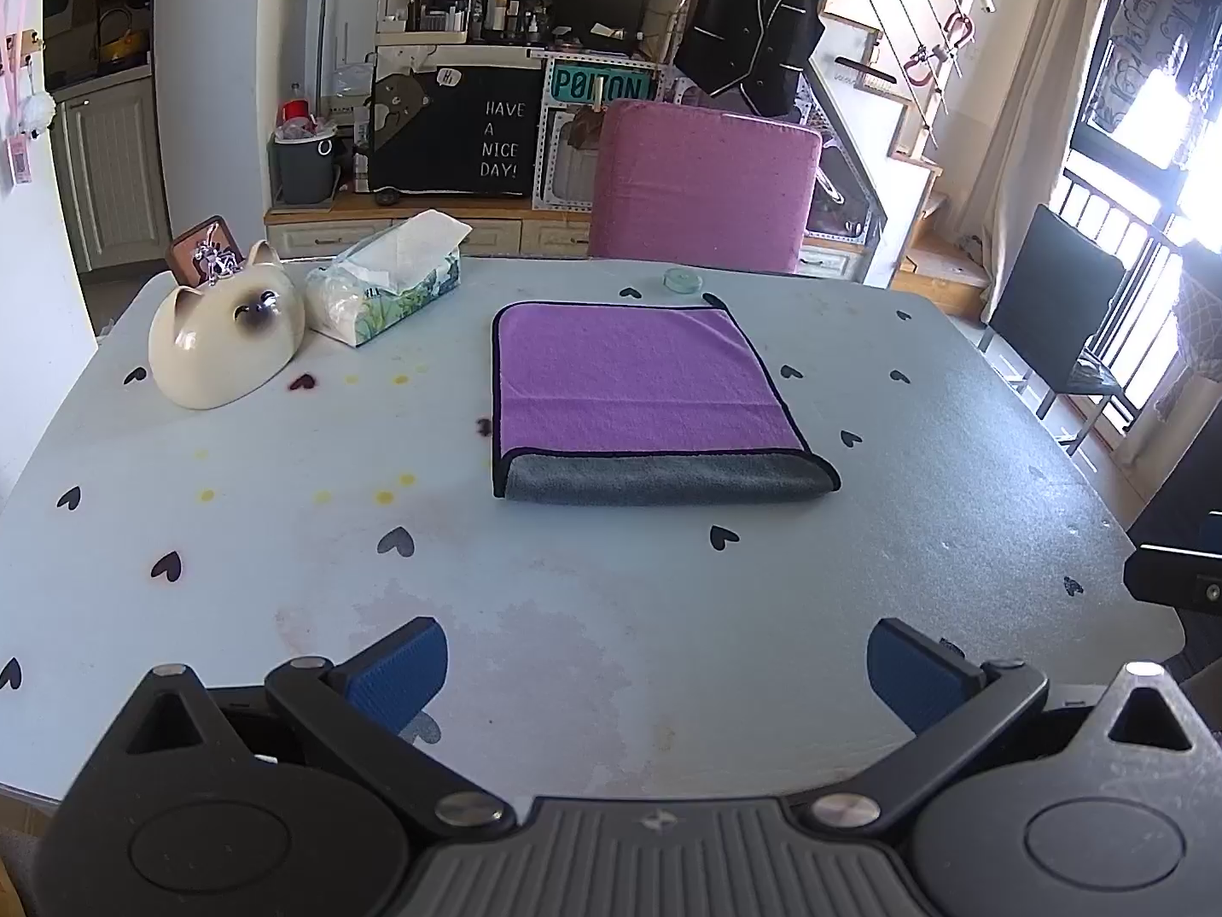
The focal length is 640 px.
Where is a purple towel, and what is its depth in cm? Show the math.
Pixel: (613, 405)
Opposite edges: (495, 402), (784, 404)
Size in pixels = sqrt((784 - 495)**2 + (404 - 402)**2) = 289 px
Real size ~ 29.2 cm
Distance from the camera = focal length * real size / size in pixels = 640 * 29.2 / 289 = 64.7 cm
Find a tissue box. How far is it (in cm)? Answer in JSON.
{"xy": [343, 305], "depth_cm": 57.5}
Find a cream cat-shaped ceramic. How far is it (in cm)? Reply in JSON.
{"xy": [220, 340], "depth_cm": 47.3}
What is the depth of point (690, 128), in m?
1.824
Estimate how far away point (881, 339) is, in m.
0.825
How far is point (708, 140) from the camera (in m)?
1.863
